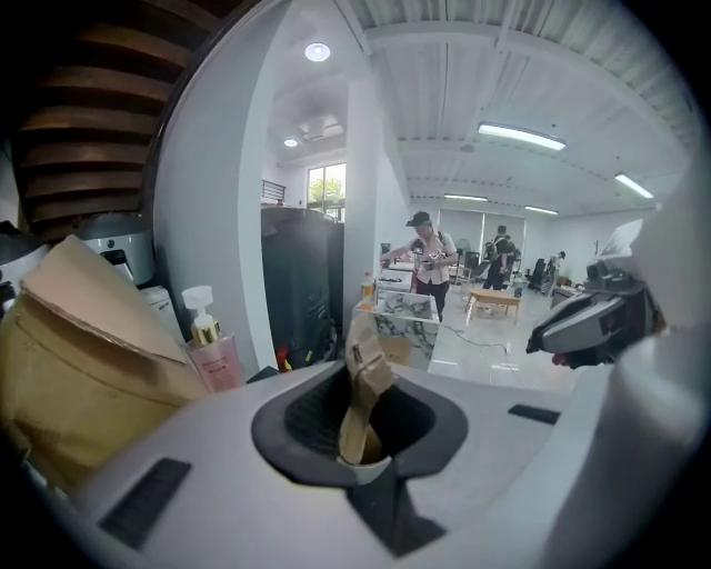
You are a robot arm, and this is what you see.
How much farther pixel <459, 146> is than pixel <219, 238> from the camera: 1.55 metres.
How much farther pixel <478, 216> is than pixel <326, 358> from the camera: 3.19 metres.
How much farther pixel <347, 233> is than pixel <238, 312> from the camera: 0.69 metres.
